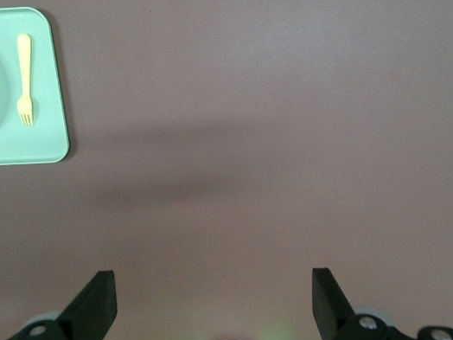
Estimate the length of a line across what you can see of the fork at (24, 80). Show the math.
True size ≈ 15.7 cm
Edges: (23, 33), (25, 124)
Size in pixels = √((25 - 23)² + (124 - 33)²) = 91 px
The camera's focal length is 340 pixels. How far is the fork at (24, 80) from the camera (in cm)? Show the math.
Depth = focal length × true size / size in pixels = 340 × 15.7 / 91 = 58.7 cm
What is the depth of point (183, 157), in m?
0.605
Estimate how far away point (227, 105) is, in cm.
58.0
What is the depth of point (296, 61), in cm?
55.9
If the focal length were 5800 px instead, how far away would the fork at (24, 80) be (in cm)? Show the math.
Depth = focal length × true size / size in pixels = 5800 × 15.7 / 91 = 1000.7 cm
